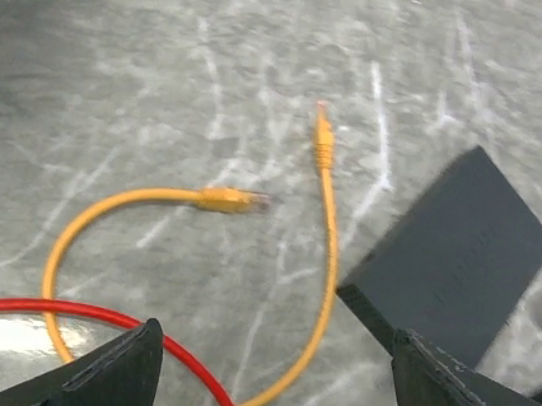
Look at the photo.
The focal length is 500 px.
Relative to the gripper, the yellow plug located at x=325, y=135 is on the right.
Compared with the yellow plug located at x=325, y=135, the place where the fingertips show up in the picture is lower.
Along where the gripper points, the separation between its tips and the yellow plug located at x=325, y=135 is 189 mm.
